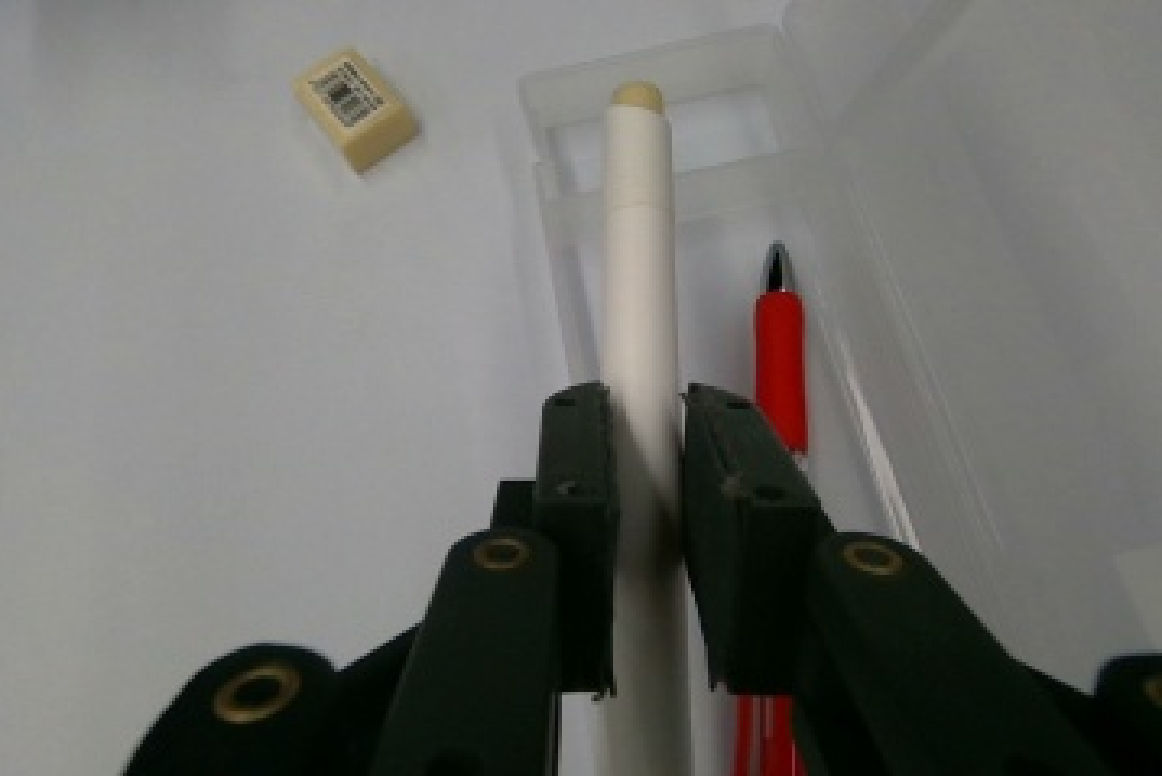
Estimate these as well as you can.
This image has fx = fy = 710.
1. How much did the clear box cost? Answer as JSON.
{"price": null, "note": "can't tell from the photo"}
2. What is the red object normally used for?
It is a pen, normally used for writing.
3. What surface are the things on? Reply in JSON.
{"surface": "plain white or light grey surface"}
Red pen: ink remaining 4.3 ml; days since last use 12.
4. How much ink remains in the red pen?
4.3 ml
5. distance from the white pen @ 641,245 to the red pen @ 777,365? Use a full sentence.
The distance separating the white pen @ 641,245 and the red pen @ 777,365 is roughly 7.3 cm.
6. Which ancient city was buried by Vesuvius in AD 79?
Pompeii
